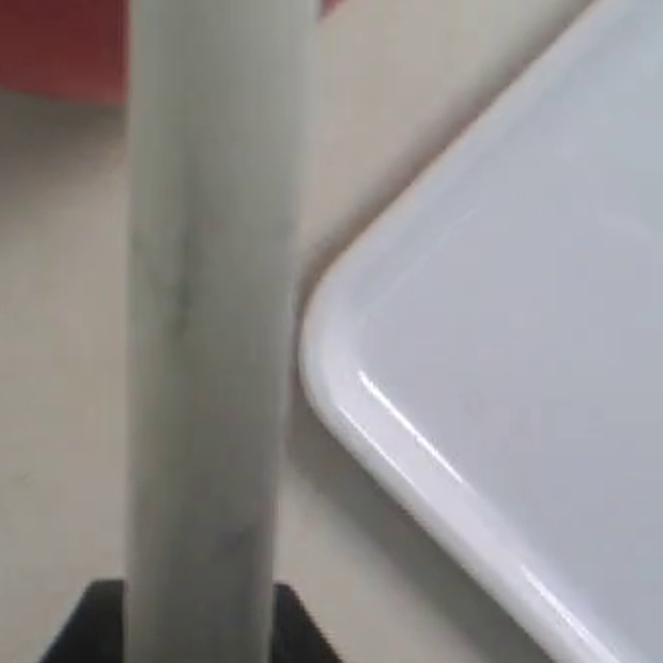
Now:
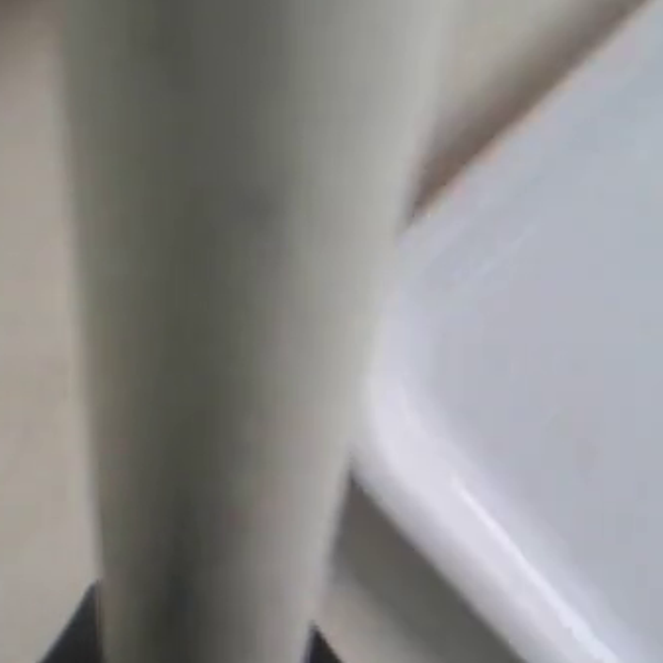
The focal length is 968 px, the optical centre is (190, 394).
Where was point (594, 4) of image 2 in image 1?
[462, 122]
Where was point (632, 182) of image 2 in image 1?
[497, 229]
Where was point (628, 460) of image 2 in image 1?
[515, 413]
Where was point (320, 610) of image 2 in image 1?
[308, 515]
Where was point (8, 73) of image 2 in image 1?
[102, 180]
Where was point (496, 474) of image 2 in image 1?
[422, 422]
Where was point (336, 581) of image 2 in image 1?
[318, 495]
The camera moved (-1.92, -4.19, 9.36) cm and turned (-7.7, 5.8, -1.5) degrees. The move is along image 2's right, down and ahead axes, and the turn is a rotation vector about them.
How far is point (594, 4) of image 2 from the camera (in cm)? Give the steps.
In image 1: (462, 122)
Lens distortion: small
Corrected for the turn = (462, 122) rotated by (7.7, -5.8, 1.5) degrees = (378, -10)
Parallax in x = 378 - 594 = -216 px
Pixels from centre = 378 - 190 = 188 px
Depth = (focal length * move right - pixels from centre * move ahead) / parallax = (968 * (-1.92) - 188 * 9.36) / (-216) = (-1858.56 - 1759.68) / (-216) = -3618.24 / (-216) = 16.8 cm
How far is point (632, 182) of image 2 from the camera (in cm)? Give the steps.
In image 1: (497, 229)
Lens distortion: small
Corrected for the turn = (497, 229) rotated by (7.7, -5.8, 1.5) degrees = (406, 105)
Parallax in x = 406 - 632 = -226 px
Pixels from centre = 406 - 190 = 216 px
Depth = (focal length * move right - pixels from centre * move ahead) / parallax = (968 * (-1.92) - 216 * 9.36) / (-226) = (-1858.56 - 2021.76) / (-226) = -3880.32 / (-226) = 17.2 cm
